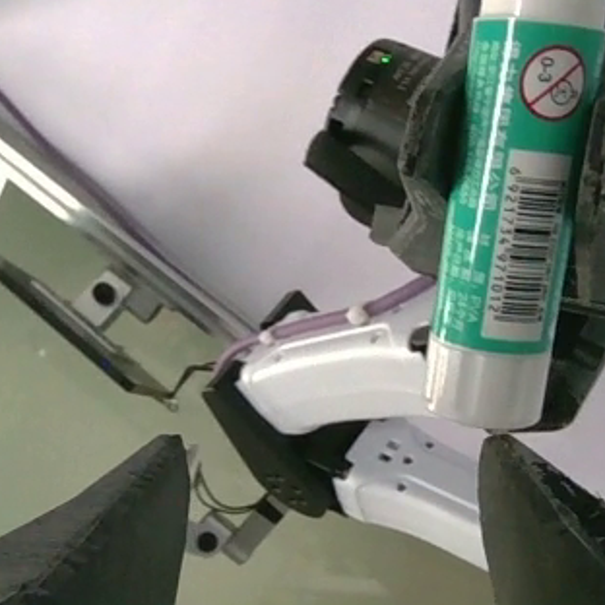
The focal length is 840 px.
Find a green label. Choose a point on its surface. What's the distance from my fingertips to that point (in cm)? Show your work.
Where the fingertips would meet: pixel (331, 450), depth: about 14.9 cm
Green label: pixel (536, 61), depth: about 11.4 cm
Ahead = object depth - fingertip depth = 11.4 - 14.9 = -3.5 cm
Right of the fingertips: about 2.8 cm
Down from the fingertips: about -5.7 cm
Total distance = sqrt(ahead^2 + right^2 + down^2) = sqrt((-3.5)^2 + 2.8^2 + (-5.7)^2) = 7.3 cm
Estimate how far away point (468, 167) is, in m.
0.121
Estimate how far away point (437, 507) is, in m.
0.501
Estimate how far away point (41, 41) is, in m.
0.751
